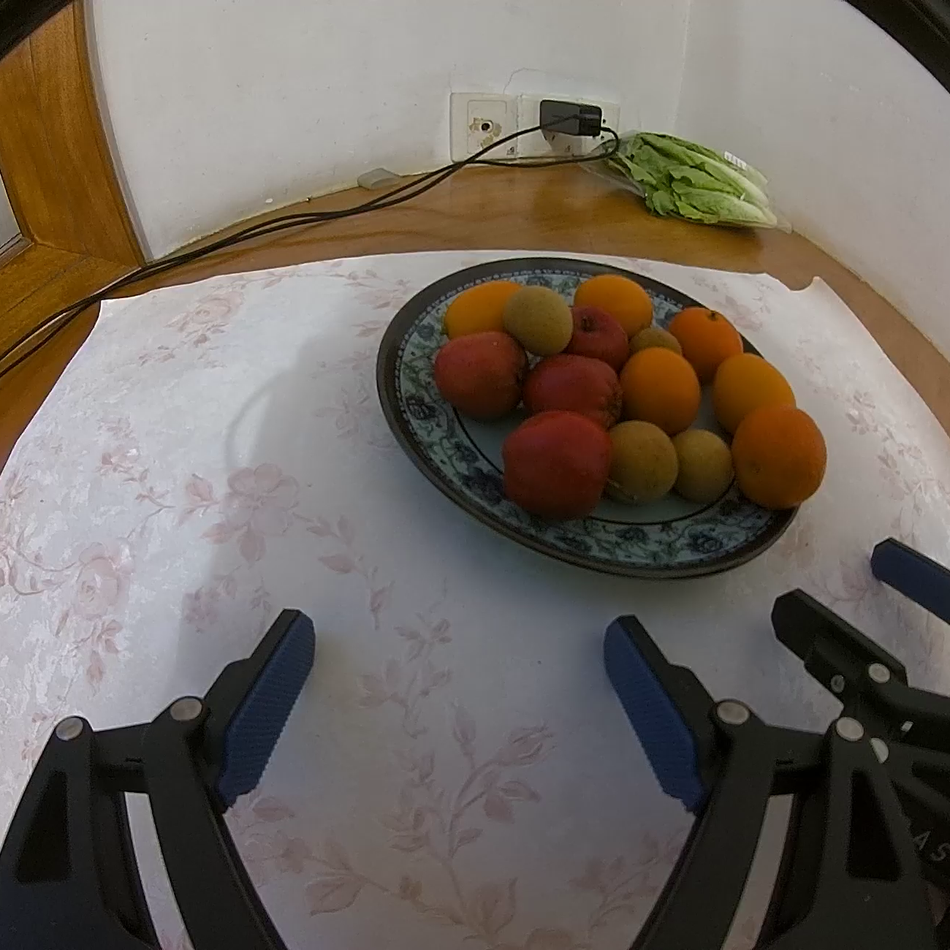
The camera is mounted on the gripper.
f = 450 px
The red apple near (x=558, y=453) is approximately 0.03 m in width.
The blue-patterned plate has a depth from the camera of 0.13 m.
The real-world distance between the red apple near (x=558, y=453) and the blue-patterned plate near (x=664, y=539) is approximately 0.05 m.
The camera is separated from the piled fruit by 0.13 m.
